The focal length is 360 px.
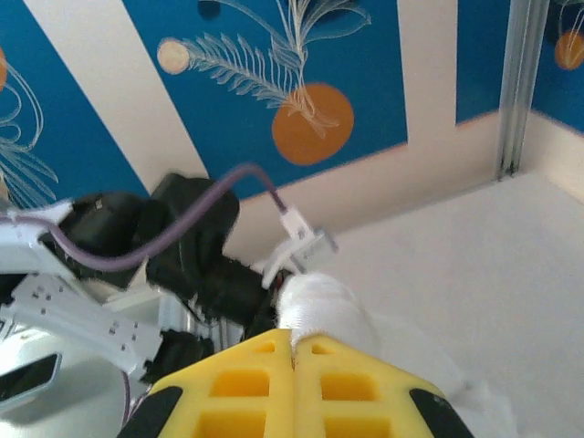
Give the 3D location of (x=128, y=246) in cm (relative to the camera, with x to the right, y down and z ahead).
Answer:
(-14.0, 2.4, 30.8)

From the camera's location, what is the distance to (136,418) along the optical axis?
5.5 cm

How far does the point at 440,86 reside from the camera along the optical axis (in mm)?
691

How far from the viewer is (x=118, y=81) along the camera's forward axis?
572mm

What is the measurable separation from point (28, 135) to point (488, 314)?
810mm

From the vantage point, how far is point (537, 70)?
26.45 inches

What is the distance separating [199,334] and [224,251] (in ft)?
0.657

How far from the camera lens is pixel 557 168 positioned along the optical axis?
0.706 m

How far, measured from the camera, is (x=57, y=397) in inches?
26.15

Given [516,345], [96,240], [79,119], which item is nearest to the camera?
[96,240]

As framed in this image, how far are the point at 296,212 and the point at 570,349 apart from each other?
453 mm

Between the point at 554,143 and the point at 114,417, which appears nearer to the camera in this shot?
the point at 114,417

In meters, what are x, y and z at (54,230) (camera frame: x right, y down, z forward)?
(-0.202, 0.010, 0.304)

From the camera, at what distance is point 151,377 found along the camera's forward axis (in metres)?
0.480

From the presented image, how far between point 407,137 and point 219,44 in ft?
1.352

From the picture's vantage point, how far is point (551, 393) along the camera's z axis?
464 millimetres

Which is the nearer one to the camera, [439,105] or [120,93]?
[120,93]
